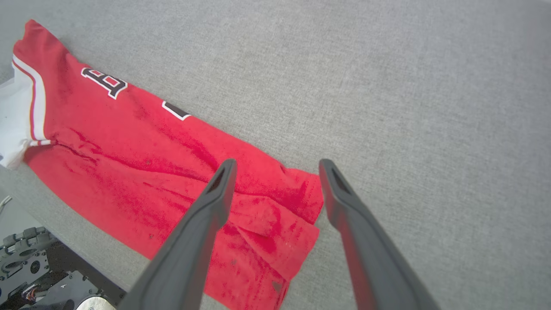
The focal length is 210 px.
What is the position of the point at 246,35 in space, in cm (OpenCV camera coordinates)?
(-3.3, -13.7, 24.6)

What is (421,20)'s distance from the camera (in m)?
0.23

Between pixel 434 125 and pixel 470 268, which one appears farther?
pixel 434 125

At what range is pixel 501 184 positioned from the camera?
0.17 m

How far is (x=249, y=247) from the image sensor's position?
16.8cm

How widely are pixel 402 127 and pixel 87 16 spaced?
0.46m

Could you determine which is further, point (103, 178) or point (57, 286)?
point (57, 286)

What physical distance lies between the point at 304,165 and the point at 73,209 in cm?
22.4

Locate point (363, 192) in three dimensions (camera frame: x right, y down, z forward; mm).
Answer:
(74, 33, 176)

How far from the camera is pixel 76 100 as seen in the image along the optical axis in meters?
0.24

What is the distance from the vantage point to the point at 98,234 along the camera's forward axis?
196mm

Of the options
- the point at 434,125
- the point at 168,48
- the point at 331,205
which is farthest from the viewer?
the point at 168,48

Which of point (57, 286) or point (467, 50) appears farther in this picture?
point (57, 286)

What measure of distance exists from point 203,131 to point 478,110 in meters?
0.26

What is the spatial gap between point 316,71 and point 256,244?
173mm

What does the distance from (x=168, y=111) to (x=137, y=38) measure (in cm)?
14.2

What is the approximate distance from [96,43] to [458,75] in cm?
43.7

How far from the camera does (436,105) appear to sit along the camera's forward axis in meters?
0.19

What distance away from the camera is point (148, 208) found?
0.617 feet

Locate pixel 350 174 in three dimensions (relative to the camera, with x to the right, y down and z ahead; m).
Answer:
(0.065, 0.019, 0.181)

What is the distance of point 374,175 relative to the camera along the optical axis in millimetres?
179

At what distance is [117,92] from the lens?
0.22m

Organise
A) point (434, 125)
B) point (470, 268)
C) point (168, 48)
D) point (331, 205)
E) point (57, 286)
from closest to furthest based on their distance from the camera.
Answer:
1. point (331, 205)
2. point (470, 268)
3. point (434, 125)
4. point (168, 48)
5. point (57, 286)
